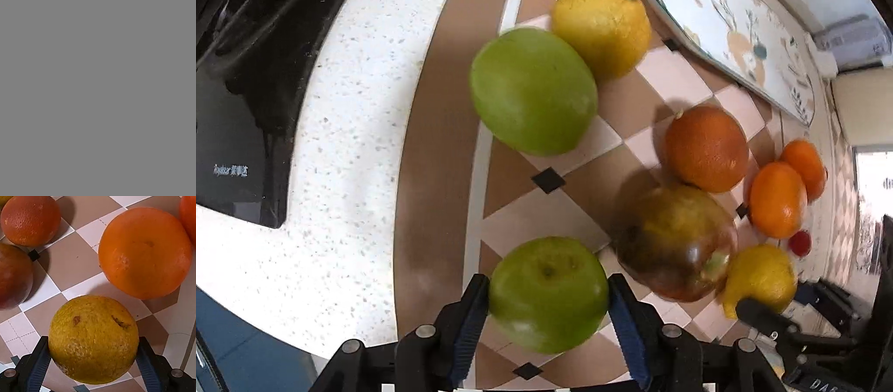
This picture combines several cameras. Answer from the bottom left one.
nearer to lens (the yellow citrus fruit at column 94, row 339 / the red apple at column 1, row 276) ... The yellow citrus fruit
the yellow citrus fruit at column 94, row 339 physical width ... 5.5 cm
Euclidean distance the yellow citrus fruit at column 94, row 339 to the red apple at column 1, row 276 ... 8.8 cm
